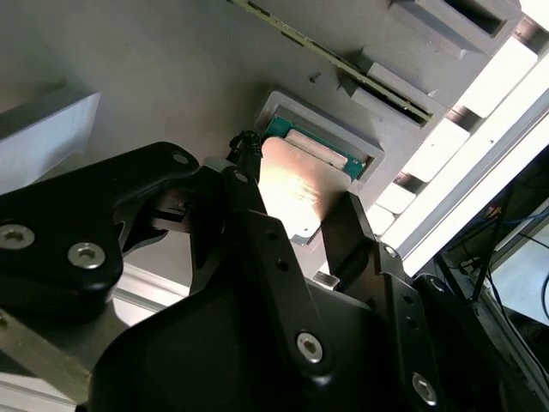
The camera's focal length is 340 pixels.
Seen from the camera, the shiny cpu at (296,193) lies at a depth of 15 cm.
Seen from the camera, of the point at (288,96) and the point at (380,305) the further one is the point at (288,96).
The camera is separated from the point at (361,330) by 8 cm.
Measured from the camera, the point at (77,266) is 6 cm away.
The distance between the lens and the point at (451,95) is 15 cm.
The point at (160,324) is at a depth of 6 cm.
